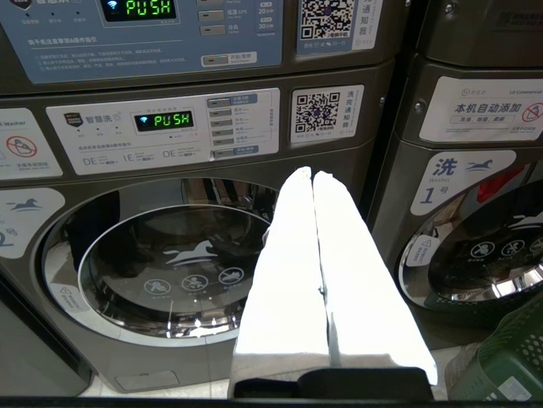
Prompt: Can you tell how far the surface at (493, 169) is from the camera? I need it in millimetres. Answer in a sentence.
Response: The depth of the surface at (493, 169) is 637 mm.

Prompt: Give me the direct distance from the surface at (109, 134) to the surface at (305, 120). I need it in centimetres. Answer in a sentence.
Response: Going straight from the surface at (109, 134) to the surface at (305, 120) covers 26.7 cm.

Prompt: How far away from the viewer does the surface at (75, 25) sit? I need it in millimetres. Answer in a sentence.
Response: The surface at (75, 25) appears at a camera distance of 383 mm.

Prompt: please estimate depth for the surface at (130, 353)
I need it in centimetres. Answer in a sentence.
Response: The surface at (130, 353) appears at a camera distance of 95.5 cm.

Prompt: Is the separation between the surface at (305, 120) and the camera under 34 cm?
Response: no

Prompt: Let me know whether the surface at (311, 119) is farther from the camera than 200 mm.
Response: yes

